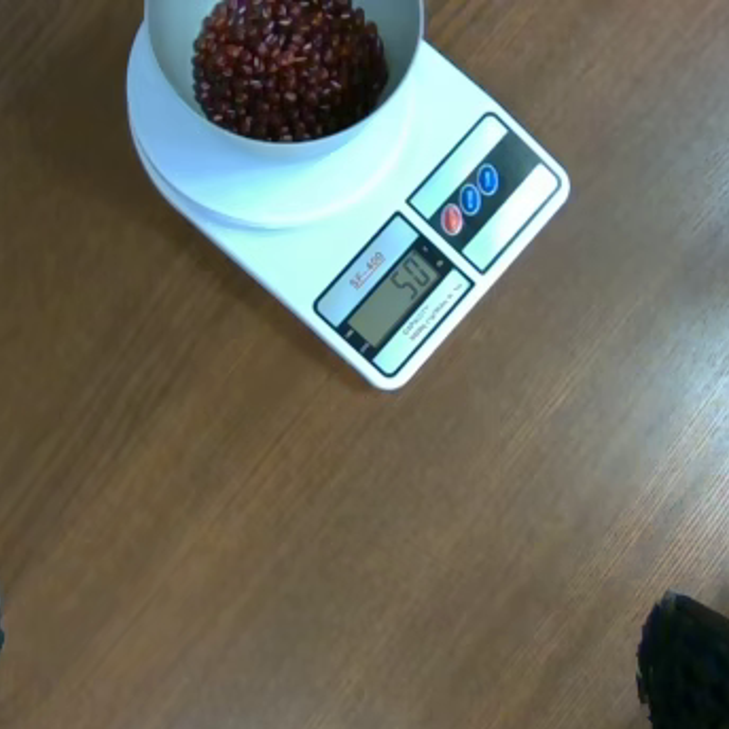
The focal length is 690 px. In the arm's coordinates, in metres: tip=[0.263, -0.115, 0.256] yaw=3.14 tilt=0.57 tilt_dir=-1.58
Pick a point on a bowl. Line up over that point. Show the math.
Bowl: at (172, 49)
Going straight down, the gripper lands at: (327, 504)
Offset right in the image: about -0.072 m
Offset up in the image: about 0.210 m
Image right, in the arm's axes = (cos(yaw), sin(yaw)) = (cos(3.14), sin(3.14)) = (-1.000, 0.002)
Image up, in the arm's axes = (-sin(yaw), cos(yaw)) = (-0.002, -1.000)
Move = offset right * image right + offset up * image up = -0.072 * (-1.000, 0.002) + 0.210 * (-0.002, -1.000) = (0.072, -0.210) m
Target = tip + move = (0.263, -0.115) + (0.072, -0.210) = (0.335, -0.325) m
Distance to move = sqrt(0.072^2 + (-0.210)^2) = 0.222 m
Lined up to begin with (within 0.02 m)? 0.222 >= 0.02, so no
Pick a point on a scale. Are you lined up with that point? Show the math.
Scale: at (376, 232)
Going straight down, the gripper lands at: (327, 504)
Offset right in the image: about 0.024 m
Offset up in the image: about 0.138 m
Image right, in the arm's axes = (cos(yaw), sin(yaw)) = (cos(3.14), sin(3.14)) = (-1.000, 0.002)
Image up, in the arm's axes = (-sin(yaw), cos(yaw)) = (-0.002, -1.000)
Move = offset right * image right + offset up * image up = 0.024 * (-1.000, 0.002) + 0.138 * (-0.002, -1.000) = (-0.024, -0.138) m
Target = tip + move = (0.263, -0.115) + (-0.024, -0.138) = (0.239, -0.253) m
Distance to move = sqrt((-0.024)^2 + (-0.138)^2) = 0.140 m
Lined up (within 0.02 m)? 0.140 >= 0.02, so no
